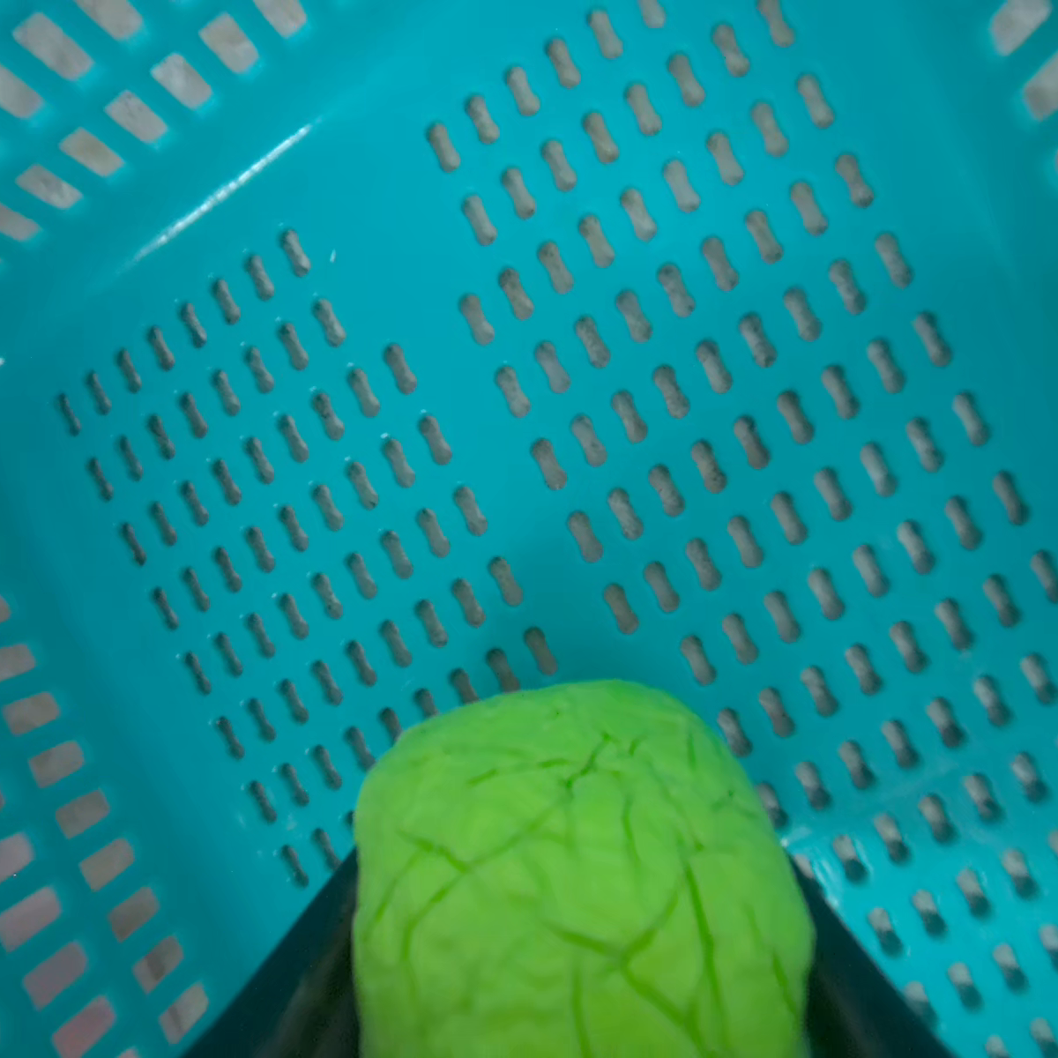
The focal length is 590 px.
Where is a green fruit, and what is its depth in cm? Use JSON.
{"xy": [581, 912], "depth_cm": 6.1}
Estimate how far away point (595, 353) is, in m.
0.119
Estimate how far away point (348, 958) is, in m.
0.071
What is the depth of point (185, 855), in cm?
13.1
